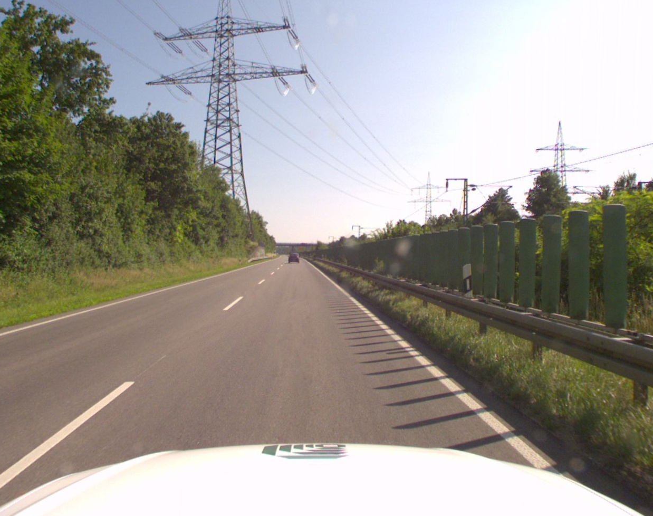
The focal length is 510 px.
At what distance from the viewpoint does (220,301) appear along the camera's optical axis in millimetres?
16680

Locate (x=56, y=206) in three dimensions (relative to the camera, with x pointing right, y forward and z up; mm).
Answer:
(-11061, 20205, 2097)

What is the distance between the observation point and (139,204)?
1205 inches

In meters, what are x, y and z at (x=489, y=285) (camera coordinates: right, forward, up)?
(2.63, 8.54, -0.44)

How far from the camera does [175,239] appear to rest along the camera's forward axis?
4259 centimetres

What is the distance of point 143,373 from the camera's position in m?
6.50

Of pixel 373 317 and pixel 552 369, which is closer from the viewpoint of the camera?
pixel 552 369

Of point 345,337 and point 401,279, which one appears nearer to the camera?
point 345,337

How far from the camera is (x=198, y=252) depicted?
166ft

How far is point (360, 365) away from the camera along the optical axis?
6.92m

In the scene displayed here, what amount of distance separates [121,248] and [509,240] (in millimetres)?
24548

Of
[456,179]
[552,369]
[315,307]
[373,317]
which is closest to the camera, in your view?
[552,369]

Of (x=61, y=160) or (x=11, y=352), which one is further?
(x=61, y=160)

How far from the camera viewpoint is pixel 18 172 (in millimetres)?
17594

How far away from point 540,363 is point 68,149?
19.9 meters

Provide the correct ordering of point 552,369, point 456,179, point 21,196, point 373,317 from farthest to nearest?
point 456,179, point 21,196, point 373,317, point 552,369

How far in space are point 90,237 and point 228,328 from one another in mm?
18192

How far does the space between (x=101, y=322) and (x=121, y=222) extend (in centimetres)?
1876

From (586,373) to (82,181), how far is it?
21890 mm

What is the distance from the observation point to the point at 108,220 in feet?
86.0

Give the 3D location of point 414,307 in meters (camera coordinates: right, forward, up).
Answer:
(2.15, 12.98, -1.22)

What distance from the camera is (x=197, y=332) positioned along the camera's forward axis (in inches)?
390

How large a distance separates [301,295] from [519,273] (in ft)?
40.0
